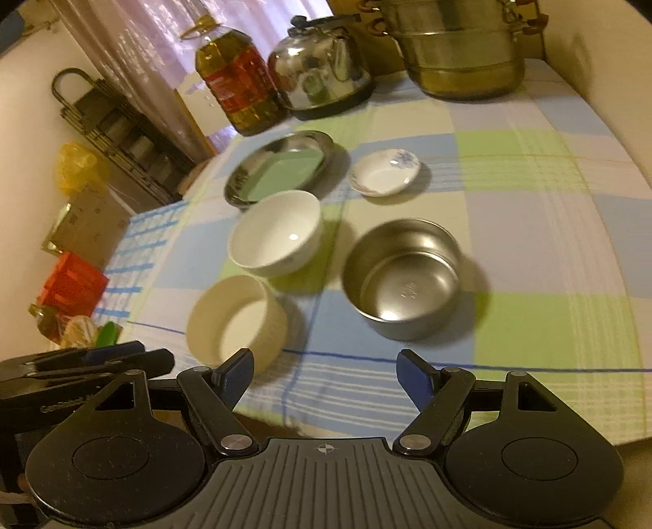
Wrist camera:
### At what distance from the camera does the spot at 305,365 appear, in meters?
0.306

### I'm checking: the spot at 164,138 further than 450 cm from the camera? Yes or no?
No

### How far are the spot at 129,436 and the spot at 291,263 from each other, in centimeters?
28.6

